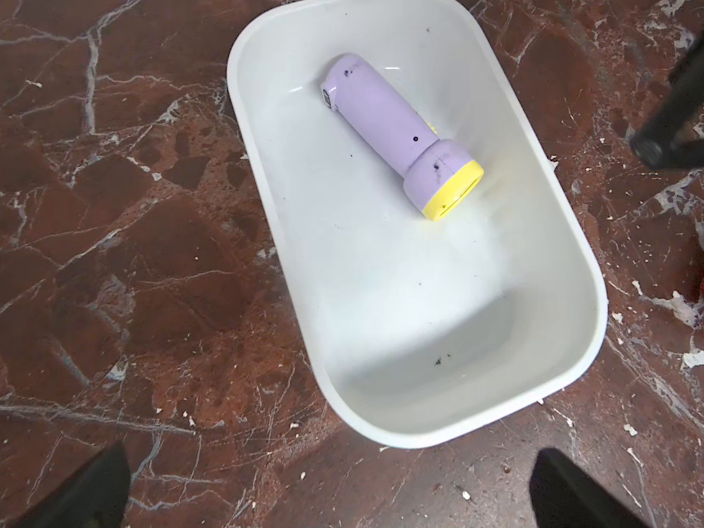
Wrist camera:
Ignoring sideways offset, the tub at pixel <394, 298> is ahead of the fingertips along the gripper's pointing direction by 0.167 m.
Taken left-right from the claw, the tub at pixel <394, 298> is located 0.043 m right.
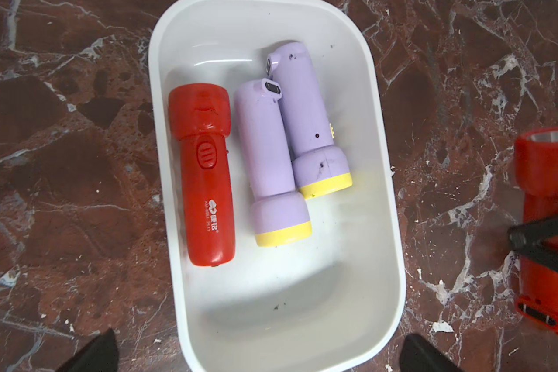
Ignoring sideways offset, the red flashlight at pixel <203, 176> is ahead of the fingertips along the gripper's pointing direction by 0.124 m.
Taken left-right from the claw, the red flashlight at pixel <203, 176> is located 0.038 m left.
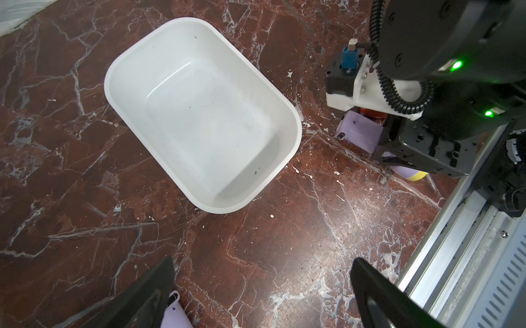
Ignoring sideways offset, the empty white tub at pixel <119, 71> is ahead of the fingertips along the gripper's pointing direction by 0.207 m.
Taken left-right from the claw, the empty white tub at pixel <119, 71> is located 0.189 m left.
